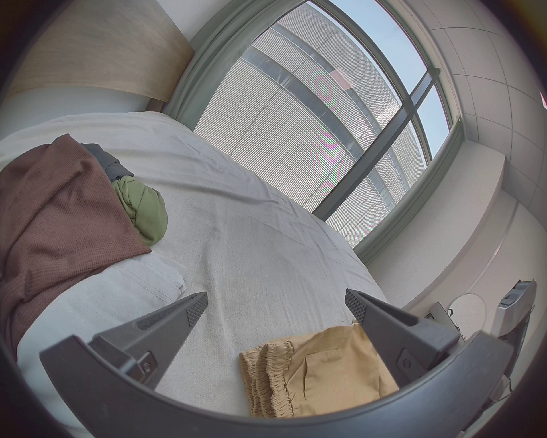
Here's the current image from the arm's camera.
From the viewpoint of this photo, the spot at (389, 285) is 1422 mm away.
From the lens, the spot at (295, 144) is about 1102 mm away.
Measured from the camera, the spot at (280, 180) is 1235 mm away.
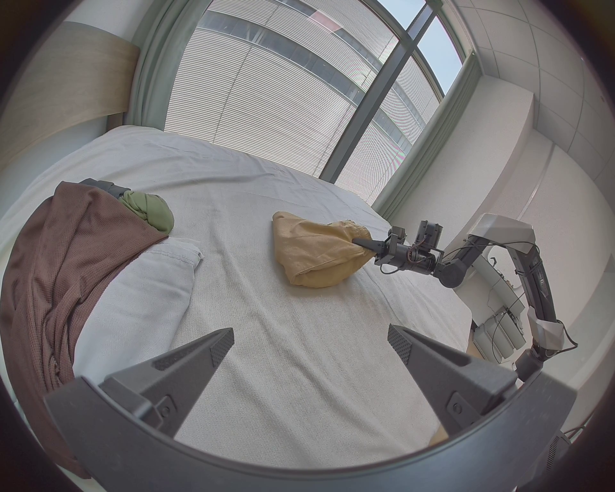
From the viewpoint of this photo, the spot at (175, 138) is 617 mm away.
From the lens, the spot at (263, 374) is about 173 mm away.
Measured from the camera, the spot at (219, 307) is 214 mm away.
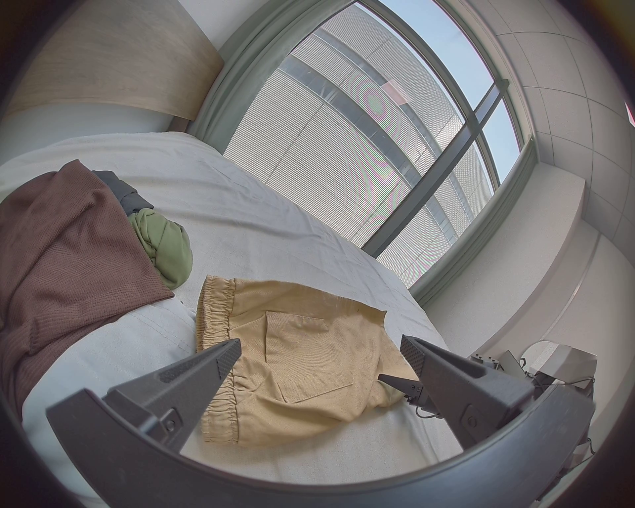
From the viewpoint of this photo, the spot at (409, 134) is 1039 mm away.
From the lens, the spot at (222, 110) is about 683 mm away.
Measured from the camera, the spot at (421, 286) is 1578 mm away.
